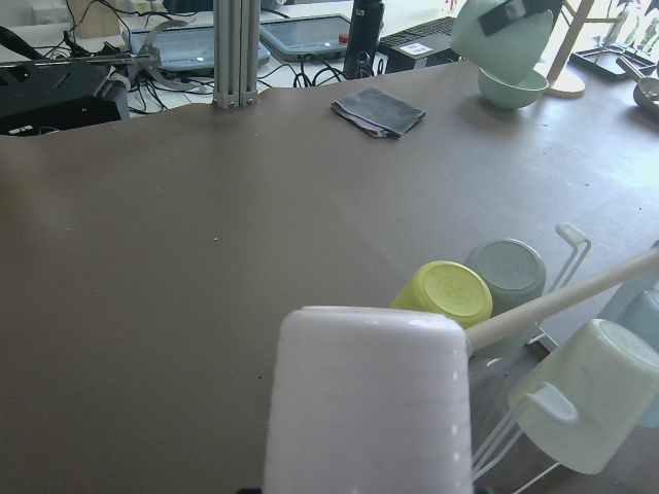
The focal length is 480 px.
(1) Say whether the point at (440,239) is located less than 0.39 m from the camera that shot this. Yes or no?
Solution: No.
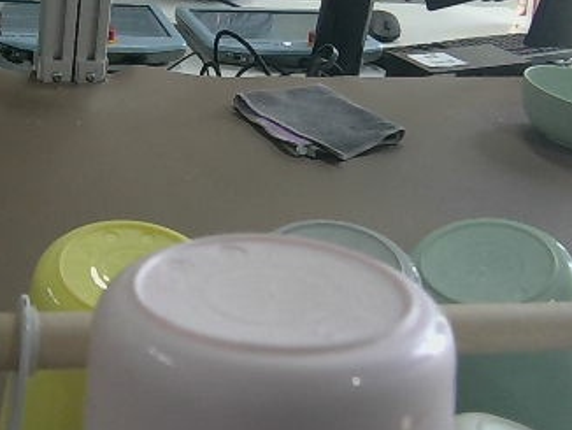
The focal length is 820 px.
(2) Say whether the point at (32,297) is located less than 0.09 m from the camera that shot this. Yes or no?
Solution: No.
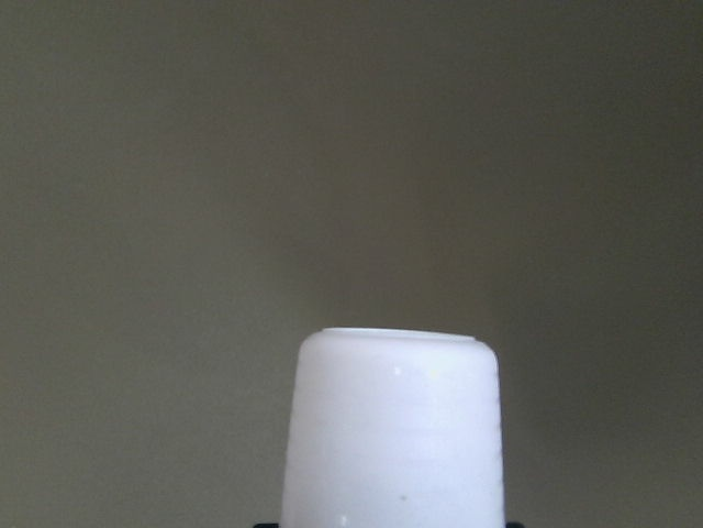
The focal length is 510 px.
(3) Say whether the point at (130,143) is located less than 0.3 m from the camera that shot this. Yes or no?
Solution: Yes.
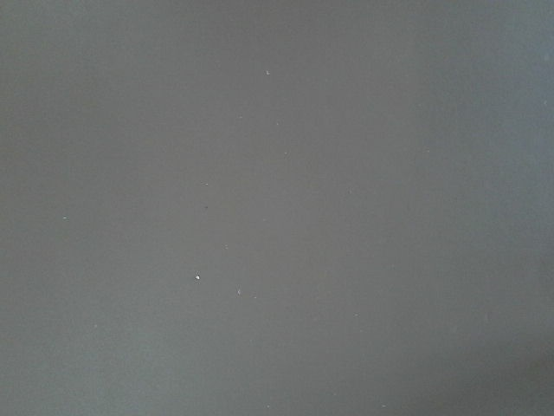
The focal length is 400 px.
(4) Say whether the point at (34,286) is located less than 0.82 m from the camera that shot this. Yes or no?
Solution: Yes.
